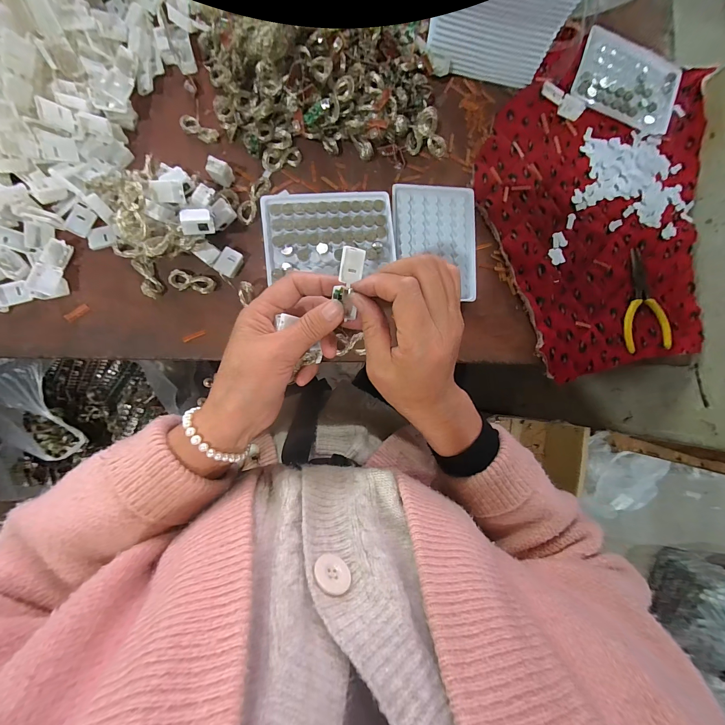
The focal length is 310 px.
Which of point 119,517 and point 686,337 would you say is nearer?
point 119,517

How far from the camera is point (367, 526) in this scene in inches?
8.89

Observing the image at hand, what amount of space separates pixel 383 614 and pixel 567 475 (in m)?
1.108

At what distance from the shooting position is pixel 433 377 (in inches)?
8.80

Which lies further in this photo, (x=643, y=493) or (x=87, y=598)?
(x=643, y=493)

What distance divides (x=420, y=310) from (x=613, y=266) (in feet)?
1.061

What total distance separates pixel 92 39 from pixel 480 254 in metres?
0.458

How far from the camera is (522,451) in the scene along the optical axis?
1.007ft

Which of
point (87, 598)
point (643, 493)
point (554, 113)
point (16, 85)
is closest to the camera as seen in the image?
point (87, 598)

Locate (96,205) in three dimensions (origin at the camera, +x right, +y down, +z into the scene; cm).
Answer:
(-26.0, -15.4, 30.4)

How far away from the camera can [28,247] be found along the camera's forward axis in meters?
0.304

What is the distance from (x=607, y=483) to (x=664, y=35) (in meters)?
1.152

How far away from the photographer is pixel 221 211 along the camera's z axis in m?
0.318

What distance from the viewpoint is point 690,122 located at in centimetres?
39.2

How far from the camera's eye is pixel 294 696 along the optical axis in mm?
142

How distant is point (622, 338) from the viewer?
370 mm

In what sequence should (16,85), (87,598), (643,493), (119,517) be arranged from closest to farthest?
1. (87,598)
2. (119,517)
3. (16,85)
4. (643,493)

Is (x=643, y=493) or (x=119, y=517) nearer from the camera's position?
(x=119, y=517)

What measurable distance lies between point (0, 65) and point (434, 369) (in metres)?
0.463

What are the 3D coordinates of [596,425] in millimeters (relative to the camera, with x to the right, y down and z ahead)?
(408, 109, 542)

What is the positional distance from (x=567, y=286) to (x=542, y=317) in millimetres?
52

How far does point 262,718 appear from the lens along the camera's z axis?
137mm

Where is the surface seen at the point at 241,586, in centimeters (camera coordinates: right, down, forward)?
(-6.7, 12.4, 17.2)
